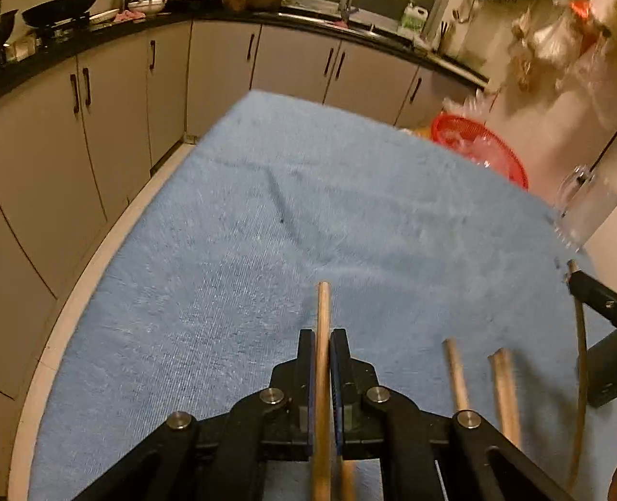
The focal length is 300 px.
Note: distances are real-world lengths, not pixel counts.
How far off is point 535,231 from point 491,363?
0.30 metres

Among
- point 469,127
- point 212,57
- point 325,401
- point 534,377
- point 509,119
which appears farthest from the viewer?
point 212,57

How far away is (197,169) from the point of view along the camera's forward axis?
256mm

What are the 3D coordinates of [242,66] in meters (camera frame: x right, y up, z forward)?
(-0.323, 0.889, 1.196)

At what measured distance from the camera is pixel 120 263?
173mm

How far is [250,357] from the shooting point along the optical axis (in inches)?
6.23

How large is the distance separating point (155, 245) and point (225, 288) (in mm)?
63

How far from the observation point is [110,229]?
1029mm

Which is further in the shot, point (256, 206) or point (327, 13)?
point (327, 13)

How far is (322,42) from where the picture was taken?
1.08 meters

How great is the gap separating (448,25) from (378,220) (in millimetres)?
1799

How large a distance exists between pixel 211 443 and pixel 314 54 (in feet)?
4.66

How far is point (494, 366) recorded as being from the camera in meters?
0.19

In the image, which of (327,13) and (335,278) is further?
(327,13)

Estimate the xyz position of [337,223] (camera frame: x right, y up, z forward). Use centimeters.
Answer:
(2.4, 2.3, 25.0)

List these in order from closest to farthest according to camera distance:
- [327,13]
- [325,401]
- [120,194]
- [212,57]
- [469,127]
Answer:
[325,401] < [469,127] < [120,194] < [212,57] < [327,13]

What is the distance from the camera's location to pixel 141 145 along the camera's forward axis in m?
1.09

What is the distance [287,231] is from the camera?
23.0cm

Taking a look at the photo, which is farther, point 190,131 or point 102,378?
point 190,131

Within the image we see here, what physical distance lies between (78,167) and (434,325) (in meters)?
1.04

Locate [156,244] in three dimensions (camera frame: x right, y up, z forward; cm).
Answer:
(-10.9, 0.5, 19.2)

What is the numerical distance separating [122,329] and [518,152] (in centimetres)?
116.2

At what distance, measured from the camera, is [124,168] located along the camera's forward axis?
3.341 feet
